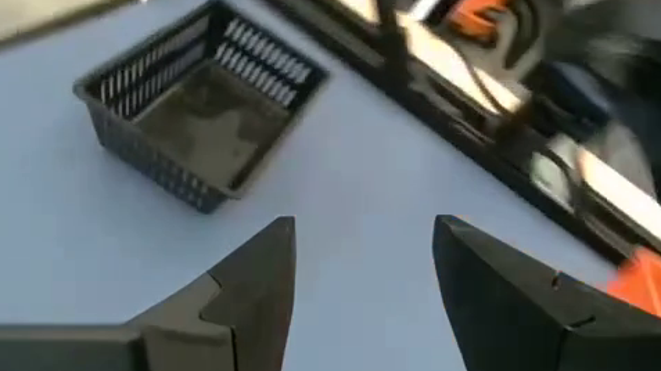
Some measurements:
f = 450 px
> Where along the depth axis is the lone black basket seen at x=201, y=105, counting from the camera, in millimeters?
I'd estimate 345 mm.
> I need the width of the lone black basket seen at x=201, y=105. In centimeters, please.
11.9 cm or so.
